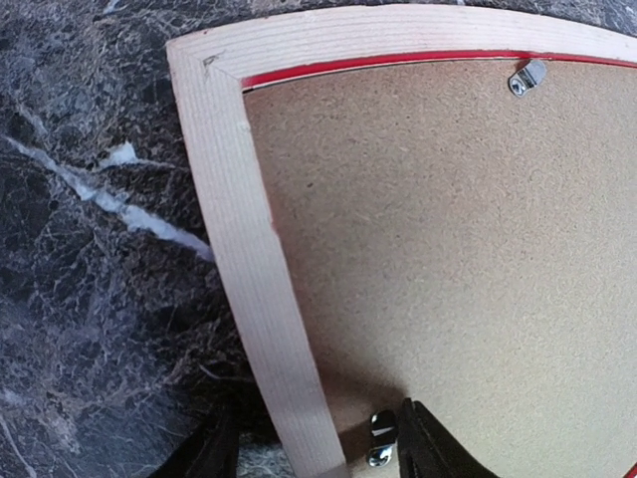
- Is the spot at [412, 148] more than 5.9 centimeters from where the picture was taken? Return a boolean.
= true
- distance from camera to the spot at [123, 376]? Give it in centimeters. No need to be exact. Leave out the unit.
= 9
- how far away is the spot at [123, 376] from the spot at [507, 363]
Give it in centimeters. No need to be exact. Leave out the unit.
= 13
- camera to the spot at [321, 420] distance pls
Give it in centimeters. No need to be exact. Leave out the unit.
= 8
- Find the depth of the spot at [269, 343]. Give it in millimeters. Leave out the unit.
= 79
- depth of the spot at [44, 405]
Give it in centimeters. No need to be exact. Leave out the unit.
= 9
